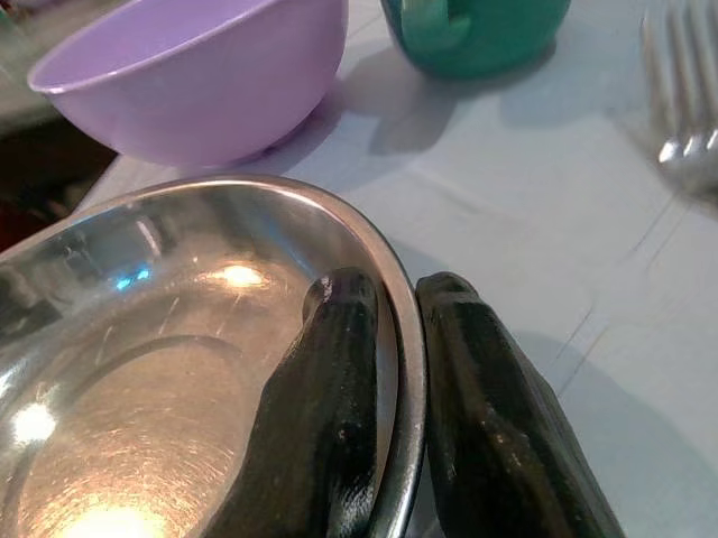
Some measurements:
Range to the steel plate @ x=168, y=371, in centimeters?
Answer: 13.8 centimeters
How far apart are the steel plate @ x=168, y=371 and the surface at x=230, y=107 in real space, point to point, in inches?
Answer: 3.6 inches
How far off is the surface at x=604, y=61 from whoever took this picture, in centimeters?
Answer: 17.4 centimeters
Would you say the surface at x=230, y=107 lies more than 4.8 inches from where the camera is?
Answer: yes
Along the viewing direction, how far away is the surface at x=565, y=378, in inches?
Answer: 4.2 inches
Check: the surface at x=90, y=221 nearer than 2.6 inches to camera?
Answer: no
